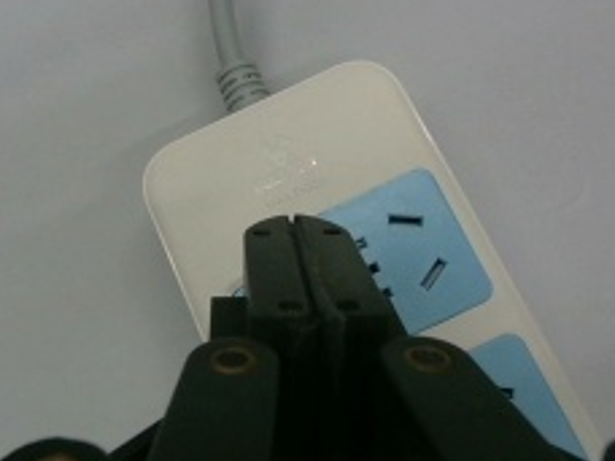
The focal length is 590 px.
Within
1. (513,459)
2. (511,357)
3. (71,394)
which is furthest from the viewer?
(71,394)

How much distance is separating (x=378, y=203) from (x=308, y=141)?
0.023 m

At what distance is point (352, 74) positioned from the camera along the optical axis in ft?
0.492

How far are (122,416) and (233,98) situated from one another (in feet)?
0.311

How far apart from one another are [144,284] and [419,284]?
0.080m

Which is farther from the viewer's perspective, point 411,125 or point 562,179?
point 562,179

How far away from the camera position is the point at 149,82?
18.2cm

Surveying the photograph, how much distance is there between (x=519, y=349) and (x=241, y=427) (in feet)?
0.302

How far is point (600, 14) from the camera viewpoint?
185mm

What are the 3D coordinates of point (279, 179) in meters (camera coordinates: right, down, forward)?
(-0.007, -0.013, 0.144)

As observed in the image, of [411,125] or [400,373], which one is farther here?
[411,125]

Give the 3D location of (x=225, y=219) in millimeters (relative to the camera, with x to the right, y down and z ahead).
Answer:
(-20, -3, 142)

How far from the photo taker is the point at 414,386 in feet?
0.225

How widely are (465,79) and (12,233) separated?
0.146 metres

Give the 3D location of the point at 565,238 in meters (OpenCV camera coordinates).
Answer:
(0.071, 0.002, 0.172)

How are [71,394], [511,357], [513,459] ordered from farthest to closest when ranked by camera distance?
[71,394], [511,357], [513,459]

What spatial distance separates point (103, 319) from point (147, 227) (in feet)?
0.098

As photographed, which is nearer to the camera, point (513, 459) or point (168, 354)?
point (513, 459)

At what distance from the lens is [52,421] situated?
6.37 inches

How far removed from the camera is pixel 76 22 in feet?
0.613

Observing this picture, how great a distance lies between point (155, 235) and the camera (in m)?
0.172

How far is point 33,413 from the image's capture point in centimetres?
16.2

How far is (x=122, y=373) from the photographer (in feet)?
0.539
